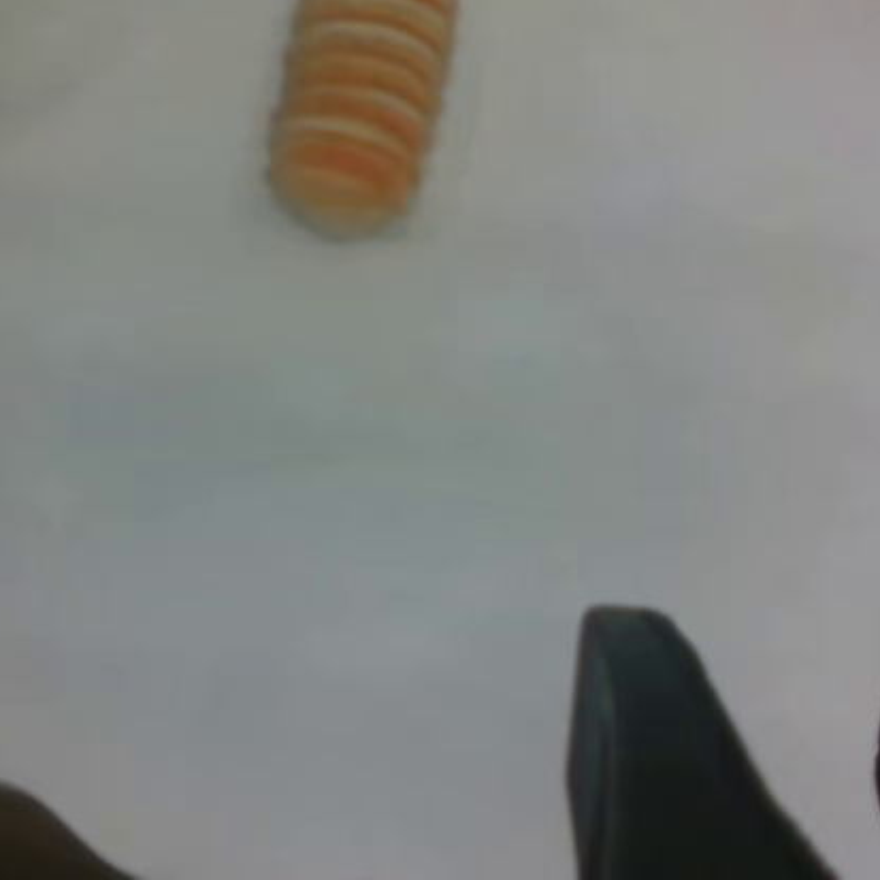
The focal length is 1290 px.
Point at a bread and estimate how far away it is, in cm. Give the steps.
Position in the image: (365, 64)
Endpoints: (284, 54), (444, 89)
Size in pixels = √((444 − 284)² + (89 − 54)²) = 164 px
Real size ≈ 6.4 cm
Depth = focal length × real size ÷ size in pixels = 1290 × 6.4 ÷ 164 = 50.3 cm
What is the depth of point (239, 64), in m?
0.544
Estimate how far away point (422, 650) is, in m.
0.430
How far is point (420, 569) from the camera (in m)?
0.442
